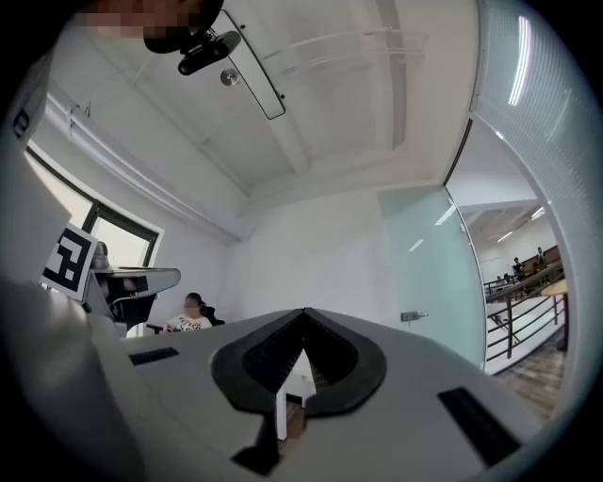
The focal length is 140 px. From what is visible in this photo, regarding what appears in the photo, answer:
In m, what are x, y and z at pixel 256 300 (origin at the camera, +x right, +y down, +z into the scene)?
(-0.559, 0.744, 1.614)

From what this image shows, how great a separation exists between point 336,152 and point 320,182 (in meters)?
0.643

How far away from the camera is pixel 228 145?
190.6 centimetres

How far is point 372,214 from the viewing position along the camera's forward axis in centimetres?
150.3

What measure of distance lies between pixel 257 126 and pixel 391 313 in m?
2.810

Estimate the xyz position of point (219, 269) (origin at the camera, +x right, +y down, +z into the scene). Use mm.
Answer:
(-1268, 454, 1959)

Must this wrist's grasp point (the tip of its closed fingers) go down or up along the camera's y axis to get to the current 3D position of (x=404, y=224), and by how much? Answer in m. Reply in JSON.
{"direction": "up", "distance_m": 0.210}

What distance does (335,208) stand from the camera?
170.8cm

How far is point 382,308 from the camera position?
1121 millimetres

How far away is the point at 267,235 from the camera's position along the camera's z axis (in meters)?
1.941

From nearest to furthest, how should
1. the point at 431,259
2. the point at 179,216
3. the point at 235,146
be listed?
1. the point at 431,259
2. the point at 179,216
3. the point at 235,146

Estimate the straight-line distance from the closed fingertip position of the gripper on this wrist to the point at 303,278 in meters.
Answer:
1.456

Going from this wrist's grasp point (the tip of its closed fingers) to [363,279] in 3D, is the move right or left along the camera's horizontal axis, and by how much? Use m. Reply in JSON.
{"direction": "right", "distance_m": 0.593}

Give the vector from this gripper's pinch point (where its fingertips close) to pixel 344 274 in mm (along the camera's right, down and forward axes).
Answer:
(425, 294, 1269)

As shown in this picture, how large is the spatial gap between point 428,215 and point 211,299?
2.890 metres

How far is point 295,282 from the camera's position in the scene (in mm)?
1532

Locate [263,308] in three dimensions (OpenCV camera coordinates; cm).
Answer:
(-46.1, 80.5, 154.6)

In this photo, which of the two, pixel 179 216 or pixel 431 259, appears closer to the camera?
pixel 431 259

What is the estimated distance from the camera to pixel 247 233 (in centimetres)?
211.1

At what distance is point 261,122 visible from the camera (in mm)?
1662

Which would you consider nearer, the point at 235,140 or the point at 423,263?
the point at 423,263

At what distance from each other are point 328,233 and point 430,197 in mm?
1257

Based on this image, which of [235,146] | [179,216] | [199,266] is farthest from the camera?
[235,146]

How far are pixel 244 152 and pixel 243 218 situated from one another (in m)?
1.138

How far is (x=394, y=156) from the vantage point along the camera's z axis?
1.853 metres

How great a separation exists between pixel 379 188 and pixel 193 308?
2505 millimetres

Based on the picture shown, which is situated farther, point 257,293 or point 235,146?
point 235,146
